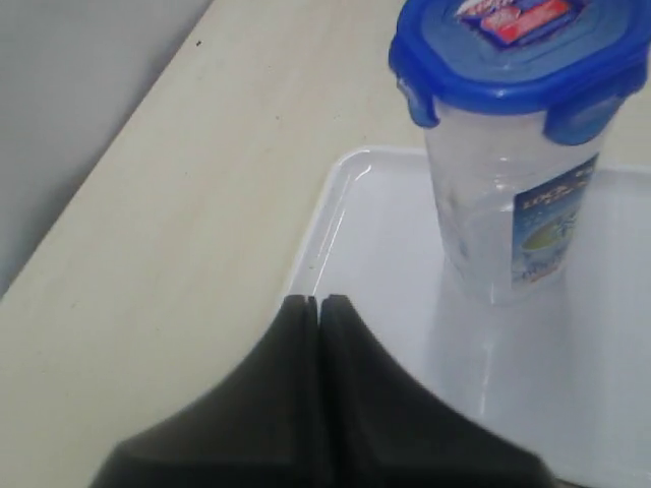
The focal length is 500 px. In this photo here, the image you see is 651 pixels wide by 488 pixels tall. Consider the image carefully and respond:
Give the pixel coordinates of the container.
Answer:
(509, 225)

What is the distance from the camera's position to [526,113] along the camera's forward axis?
0.162 m

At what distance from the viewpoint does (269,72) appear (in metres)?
0.479

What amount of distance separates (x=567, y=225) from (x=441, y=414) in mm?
202

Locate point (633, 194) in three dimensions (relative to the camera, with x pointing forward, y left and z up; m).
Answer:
(0.312, -0.191, 0.016)

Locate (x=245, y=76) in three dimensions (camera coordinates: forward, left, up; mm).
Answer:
(485, 75, 139)

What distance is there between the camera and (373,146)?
38.2 centimetres

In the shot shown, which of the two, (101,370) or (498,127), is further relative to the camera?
(101,370)

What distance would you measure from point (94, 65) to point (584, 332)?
450 mm

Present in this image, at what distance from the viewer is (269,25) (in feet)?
1.718

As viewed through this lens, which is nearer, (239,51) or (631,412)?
(631,412)

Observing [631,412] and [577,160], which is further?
[631,412]

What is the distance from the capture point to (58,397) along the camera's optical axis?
347 mm

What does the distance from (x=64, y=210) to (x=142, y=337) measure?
0.167m

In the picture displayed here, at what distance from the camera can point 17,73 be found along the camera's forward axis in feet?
1.320

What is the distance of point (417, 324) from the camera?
300mm

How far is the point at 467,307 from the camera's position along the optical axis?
29.8 centimetres

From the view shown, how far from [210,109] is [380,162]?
7.37 inches
